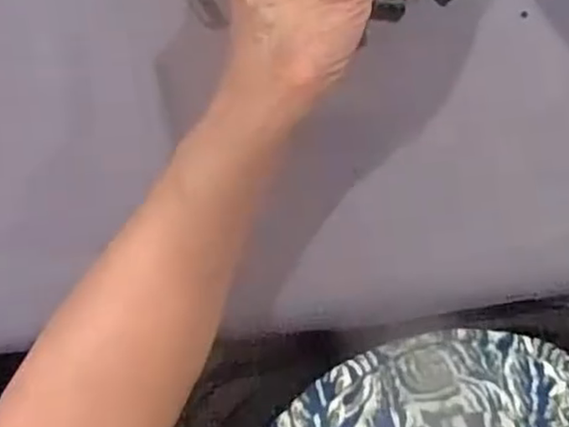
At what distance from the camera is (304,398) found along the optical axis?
1.243 ft

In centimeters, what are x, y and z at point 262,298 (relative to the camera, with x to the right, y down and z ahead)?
(-1.1, 4.1, 34.3)

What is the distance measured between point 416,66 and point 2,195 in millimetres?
259

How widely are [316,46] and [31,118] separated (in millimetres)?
179

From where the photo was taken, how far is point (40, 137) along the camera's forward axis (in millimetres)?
359

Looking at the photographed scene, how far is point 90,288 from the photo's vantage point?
29.7cm

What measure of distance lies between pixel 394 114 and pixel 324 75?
17.6cm

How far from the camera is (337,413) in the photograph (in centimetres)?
36.7

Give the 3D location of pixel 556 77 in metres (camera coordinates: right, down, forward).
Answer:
(0.141, -0.071, 0.334)

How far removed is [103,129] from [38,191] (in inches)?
1.86

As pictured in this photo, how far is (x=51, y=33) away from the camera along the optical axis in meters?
0.356

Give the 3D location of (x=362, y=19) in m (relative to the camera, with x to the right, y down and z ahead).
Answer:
(0.033, -0.081, 0.269)

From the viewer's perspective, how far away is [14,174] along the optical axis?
0.358 metres

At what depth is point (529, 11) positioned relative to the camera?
33.1cm

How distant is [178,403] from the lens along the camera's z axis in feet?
1.085

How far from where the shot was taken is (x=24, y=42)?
0.357m
